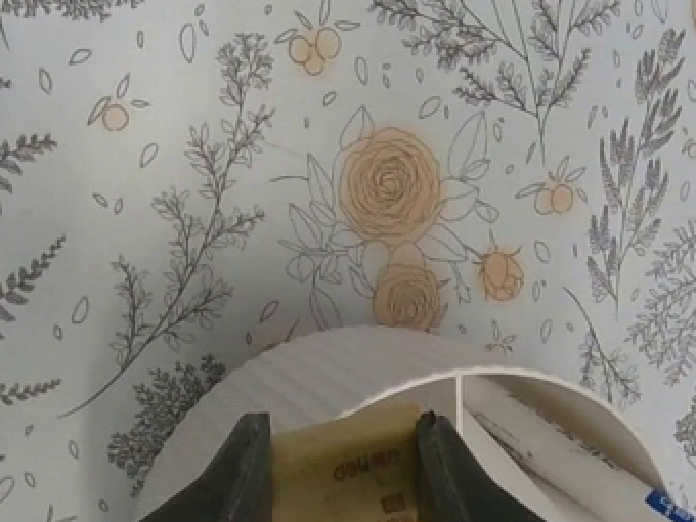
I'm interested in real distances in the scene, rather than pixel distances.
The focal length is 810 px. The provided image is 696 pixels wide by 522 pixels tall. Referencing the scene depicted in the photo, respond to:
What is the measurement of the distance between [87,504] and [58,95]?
0.125 m

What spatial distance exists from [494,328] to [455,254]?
3.3 centimetres

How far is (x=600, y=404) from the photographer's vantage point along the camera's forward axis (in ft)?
0.666

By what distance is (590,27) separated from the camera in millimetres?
305

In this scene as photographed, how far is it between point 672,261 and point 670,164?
39 millimetres

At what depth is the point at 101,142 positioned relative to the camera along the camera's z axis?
0.797 feet

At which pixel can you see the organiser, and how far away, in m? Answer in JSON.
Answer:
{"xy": [189, 451], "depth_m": 0.214}

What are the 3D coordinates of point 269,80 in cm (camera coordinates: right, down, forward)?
(-2.5, -5.7, 26.1)

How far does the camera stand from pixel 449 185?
0.288 m

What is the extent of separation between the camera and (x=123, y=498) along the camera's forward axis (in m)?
0.254

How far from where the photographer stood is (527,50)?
295 mm

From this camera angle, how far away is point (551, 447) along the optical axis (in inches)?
8.78

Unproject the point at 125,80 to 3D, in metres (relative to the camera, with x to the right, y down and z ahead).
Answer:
(-0.066, -0.053, 0.244)

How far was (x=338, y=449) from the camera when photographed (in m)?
0.142

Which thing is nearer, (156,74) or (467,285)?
(156,74)

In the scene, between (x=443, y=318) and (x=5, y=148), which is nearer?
(x=5, y=148)

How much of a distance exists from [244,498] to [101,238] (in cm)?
16.3

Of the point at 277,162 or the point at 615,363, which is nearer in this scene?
the point at 277,162
